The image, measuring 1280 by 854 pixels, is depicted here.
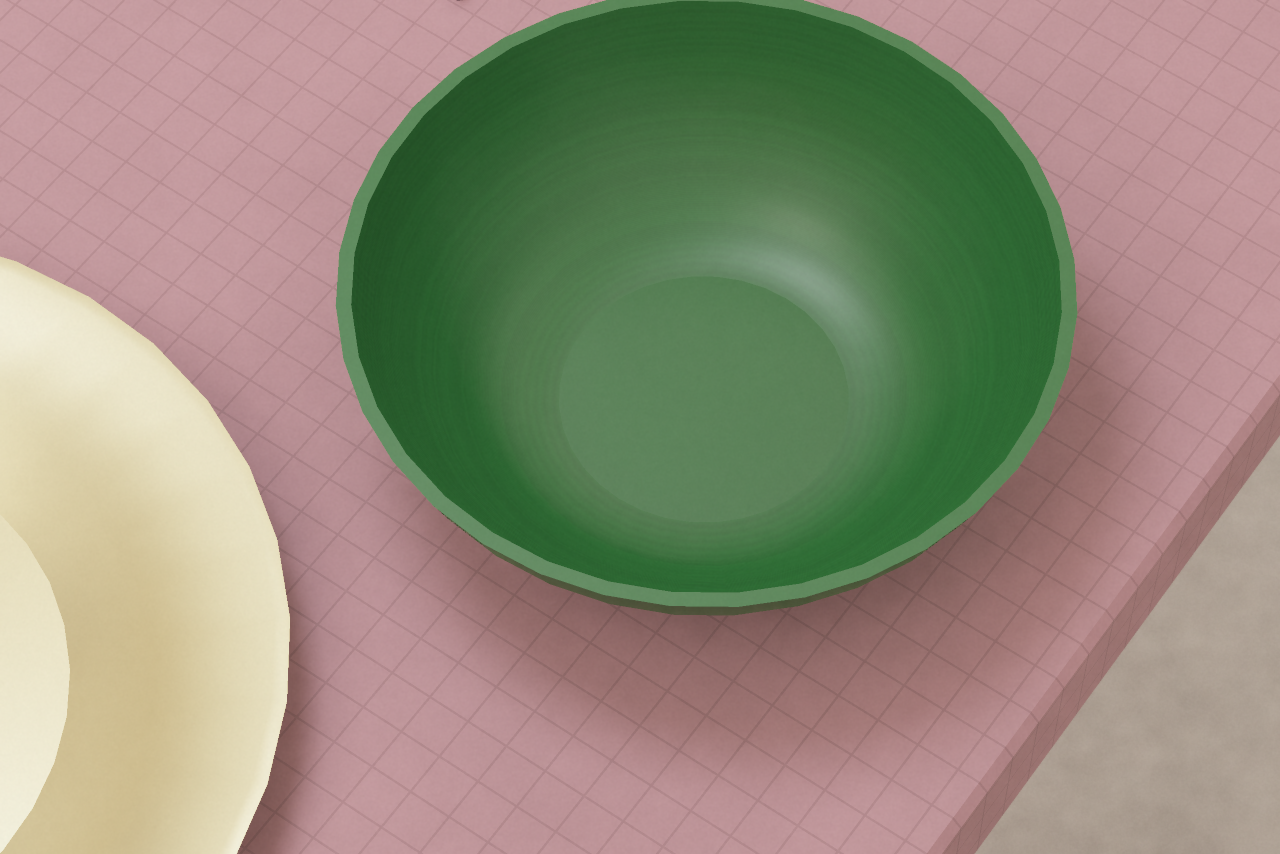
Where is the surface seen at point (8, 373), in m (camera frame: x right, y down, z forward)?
(-0.128, -0.011, 0.781)

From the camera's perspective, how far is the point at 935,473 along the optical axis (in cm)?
76.3

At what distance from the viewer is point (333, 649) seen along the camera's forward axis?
761 millimetres

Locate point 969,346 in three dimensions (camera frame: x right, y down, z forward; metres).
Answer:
(0.066, -0.016, 0.777)

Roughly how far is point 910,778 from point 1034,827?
1.004m

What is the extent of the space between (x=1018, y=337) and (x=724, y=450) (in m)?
0.064

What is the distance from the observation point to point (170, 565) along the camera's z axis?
758 millimetres

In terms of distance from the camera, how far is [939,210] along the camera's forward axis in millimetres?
787

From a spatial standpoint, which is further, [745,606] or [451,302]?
[451,302]

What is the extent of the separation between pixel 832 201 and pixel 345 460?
0.374ft

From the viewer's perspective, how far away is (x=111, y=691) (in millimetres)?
748

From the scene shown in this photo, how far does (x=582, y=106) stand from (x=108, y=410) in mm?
115

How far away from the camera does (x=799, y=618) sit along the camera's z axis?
2.509ft

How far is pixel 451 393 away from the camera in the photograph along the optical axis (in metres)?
0.774

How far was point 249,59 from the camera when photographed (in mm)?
837

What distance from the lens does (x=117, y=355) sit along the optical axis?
0.779 m

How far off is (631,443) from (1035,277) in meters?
0.088

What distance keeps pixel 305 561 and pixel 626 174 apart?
4.19 inches

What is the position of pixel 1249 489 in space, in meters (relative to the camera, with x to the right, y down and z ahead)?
(0.288, 0.030, 1.828)
